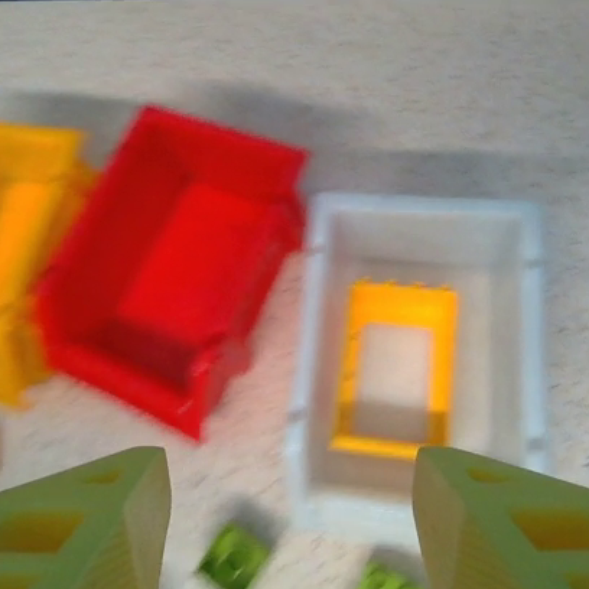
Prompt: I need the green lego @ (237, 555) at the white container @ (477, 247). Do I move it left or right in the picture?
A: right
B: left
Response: A

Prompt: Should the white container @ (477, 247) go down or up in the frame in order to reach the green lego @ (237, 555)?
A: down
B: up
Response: A

